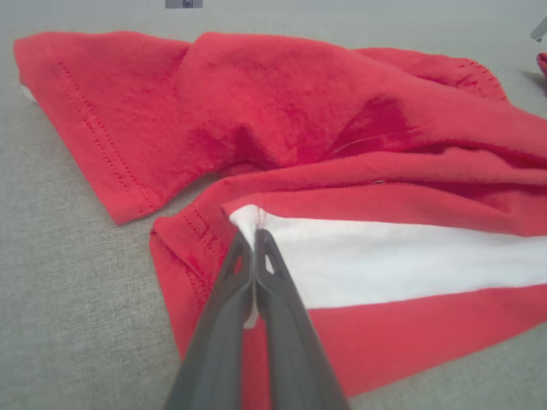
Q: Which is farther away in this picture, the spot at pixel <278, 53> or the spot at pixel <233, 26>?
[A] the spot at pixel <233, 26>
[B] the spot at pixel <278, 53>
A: A
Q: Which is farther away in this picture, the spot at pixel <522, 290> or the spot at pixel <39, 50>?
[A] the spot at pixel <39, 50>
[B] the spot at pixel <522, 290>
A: B
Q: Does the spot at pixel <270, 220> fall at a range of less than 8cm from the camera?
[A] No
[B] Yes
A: A
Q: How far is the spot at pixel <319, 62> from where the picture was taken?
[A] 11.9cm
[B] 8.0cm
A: A
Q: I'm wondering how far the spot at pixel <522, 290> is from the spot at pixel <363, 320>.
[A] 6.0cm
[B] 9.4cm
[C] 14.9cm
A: B
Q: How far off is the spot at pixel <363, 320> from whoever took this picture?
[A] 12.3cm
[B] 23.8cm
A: A
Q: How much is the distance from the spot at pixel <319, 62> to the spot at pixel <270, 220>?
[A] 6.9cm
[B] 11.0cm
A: A
